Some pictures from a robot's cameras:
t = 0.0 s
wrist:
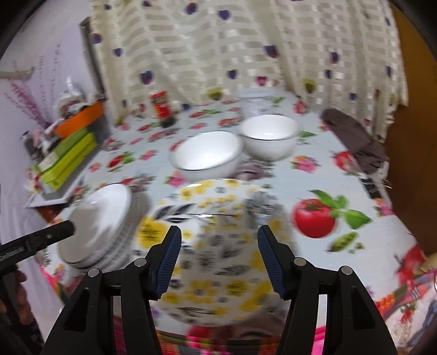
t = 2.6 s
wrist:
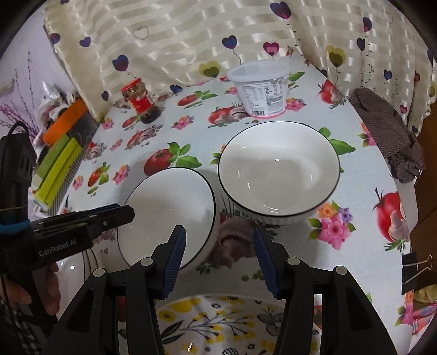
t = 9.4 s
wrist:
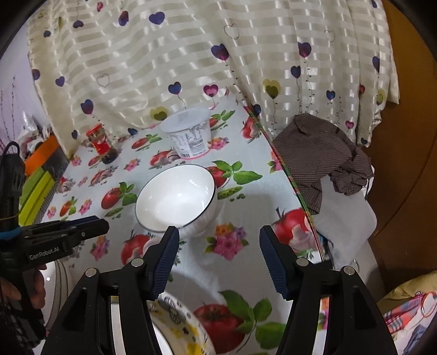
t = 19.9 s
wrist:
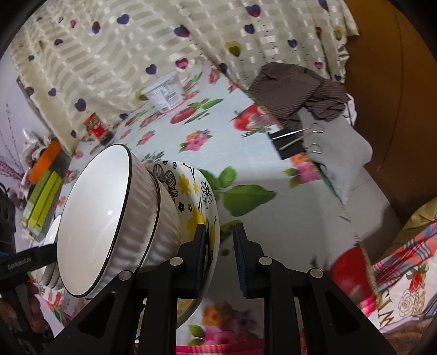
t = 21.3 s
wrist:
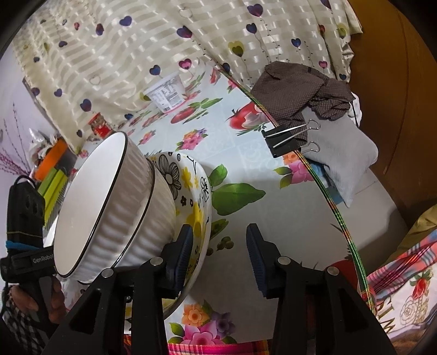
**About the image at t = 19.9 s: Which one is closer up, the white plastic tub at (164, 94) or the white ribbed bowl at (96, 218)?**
The white ribbed bowl

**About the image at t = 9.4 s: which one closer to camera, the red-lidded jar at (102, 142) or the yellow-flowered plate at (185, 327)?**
The yellow-flowered plate

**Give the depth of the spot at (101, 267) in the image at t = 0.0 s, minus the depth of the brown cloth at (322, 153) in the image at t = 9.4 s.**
-30.3 cm

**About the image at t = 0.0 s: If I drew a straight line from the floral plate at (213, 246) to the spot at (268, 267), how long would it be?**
12.1 cm

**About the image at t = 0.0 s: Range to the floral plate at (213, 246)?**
19.9 cm

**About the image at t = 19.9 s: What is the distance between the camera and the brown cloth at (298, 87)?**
45.5 cm

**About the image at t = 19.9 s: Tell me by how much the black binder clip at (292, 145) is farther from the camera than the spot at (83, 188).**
5.1 cm

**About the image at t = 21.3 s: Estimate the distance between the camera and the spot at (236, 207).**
15.0 cm

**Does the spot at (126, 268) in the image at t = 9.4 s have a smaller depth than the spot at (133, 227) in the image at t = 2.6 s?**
Yes

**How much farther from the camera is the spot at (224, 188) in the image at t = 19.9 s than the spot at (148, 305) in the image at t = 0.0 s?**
12.8 cm

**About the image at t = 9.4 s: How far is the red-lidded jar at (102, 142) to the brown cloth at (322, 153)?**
71.4 cm

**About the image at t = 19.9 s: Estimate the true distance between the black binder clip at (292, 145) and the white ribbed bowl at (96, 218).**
22.4 cm

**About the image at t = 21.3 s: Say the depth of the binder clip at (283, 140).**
17.0 cm

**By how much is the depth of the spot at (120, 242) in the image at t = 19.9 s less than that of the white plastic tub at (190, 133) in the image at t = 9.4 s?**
26.0 cm

